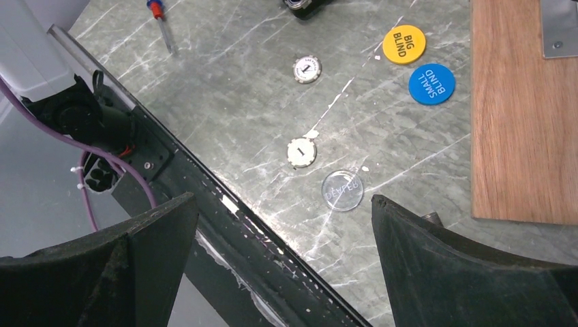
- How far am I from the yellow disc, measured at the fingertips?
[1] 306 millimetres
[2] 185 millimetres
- 1
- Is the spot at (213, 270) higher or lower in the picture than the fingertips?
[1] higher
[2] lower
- 2
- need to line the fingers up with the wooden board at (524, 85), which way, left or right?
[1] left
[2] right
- 2
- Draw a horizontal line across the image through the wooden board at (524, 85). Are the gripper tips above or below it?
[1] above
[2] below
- 2
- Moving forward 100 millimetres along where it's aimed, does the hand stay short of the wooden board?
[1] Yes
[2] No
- 1
